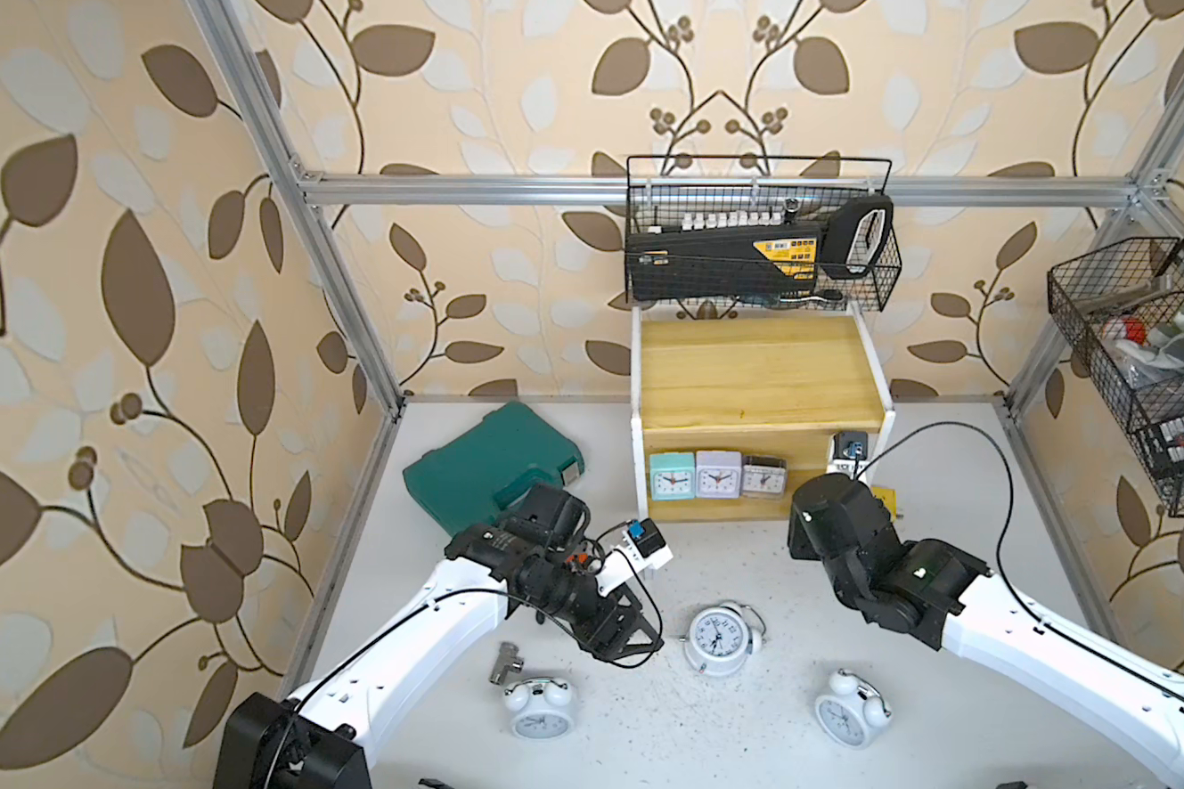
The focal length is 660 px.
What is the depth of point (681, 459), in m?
0.86
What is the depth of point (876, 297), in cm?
92.8
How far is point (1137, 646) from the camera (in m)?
0.97
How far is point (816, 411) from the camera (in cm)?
76.0
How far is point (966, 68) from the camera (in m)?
0.82
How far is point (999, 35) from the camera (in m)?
0.79
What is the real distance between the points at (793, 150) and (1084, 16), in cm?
36.0
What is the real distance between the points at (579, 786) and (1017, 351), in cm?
101.7
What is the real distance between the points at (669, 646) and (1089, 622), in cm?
62.0
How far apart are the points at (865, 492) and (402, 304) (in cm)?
87.0
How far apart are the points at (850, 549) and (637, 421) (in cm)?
26.8
